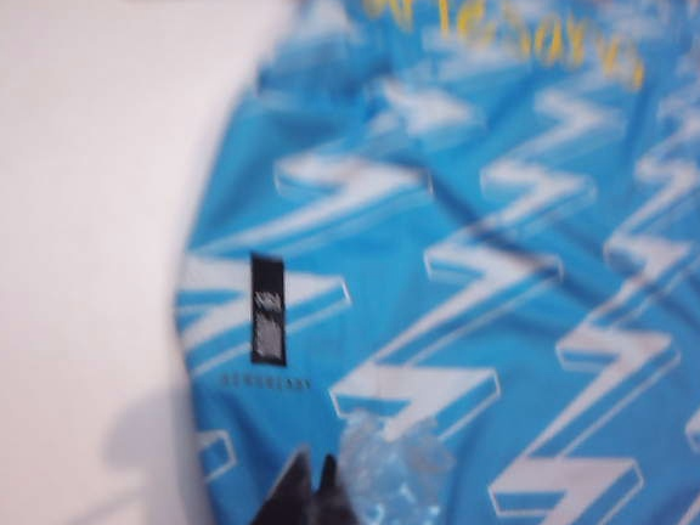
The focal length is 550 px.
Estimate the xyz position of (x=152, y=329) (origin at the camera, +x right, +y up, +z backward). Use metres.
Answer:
(-0.080, -0.027, -0.228)

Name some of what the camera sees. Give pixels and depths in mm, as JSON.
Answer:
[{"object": "small black label", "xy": [269, 308], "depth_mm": 246}]

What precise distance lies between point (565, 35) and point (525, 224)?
0.709 ft

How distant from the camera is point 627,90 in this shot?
0.44 m

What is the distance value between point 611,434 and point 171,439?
22.1 cm

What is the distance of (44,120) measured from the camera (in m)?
0.25

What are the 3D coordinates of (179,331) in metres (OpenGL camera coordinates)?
(-0.070, -0.028, -0.232)

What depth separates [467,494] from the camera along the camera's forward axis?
0.25 metres

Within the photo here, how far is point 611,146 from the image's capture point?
399mm

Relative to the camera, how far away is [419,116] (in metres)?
0.33

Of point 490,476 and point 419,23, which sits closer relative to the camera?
point 490,476

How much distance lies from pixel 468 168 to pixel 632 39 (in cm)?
28.2

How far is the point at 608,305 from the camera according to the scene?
32.9 cm

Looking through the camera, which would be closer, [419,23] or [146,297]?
[146,297]

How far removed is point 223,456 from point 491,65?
0.31m

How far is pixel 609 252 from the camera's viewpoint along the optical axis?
350mm

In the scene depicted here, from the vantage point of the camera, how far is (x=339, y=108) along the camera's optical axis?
12.21 inches

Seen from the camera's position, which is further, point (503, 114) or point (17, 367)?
point (503, 114)
